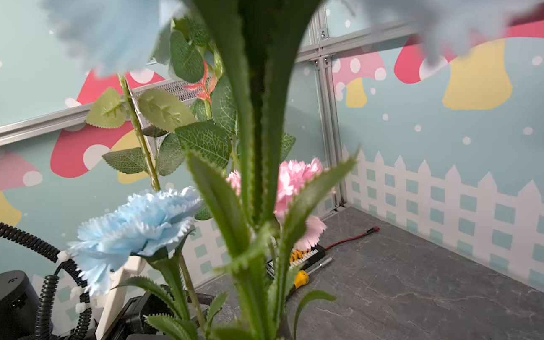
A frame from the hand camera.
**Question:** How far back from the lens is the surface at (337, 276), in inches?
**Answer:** 23.2

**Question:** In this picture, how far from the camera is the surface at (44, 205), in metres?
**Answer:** 0.534

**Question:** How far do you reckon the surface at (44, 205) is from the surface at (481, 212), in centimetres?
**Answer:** 85.6

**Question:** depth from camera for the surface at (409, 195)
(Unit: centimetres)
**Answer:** 69.2

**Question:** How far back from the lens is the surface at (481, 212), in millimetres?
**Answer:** 561

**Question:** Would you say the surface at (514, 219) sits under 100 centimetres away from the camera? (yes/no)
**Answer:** Yes.

